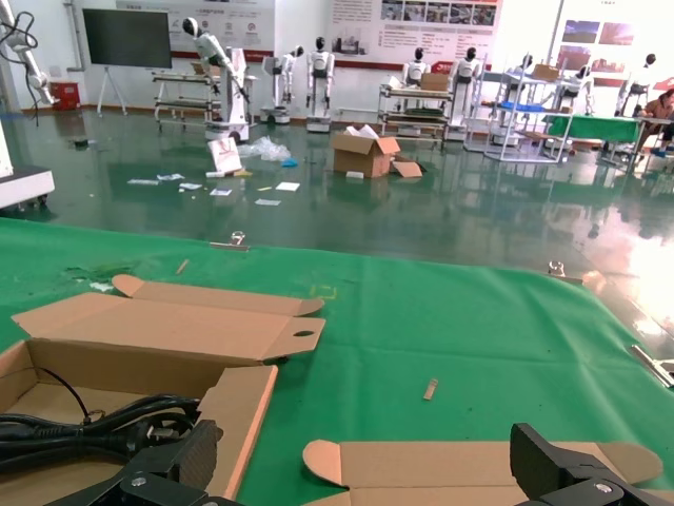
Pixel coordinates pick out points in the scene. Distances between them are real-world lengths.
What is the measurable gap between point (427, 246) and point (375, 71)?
369.7 centimetres

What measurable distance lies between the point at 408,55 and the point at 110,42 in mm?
4021

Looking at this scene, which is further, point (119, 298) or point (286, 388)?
point (119, 298)

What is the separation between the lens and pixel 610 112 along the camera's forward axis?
5.17 metres

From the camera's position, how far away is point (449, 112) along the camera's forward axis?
17.621ft

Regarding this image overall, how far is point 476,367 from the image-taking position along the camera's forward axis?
0.49 metres

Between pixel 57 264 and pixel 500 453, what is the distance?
681mm

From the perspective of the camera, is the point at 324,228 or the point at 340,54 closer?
the point at 324,228

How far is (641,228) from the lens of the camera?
3.28 meters

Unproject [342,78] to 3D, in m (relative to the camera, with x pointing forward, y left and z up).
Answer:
(5.653, -0.049, 2.433)

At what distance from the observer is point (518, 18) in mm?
5119

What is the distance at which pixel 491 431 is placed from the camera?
1.305 ft

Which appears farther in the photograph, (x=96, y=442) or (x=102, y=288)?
(x=102, y=288)

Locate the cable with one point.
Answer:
(96,423)

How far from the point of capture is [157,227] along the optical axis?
278.7cm

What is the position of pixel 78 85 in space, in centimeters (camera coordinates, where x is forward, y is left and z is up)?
(575.4, 367.8, 239.4)

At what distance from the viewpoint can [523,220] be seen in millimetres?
3291

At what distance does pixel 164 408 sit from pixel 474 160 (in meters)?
5.04
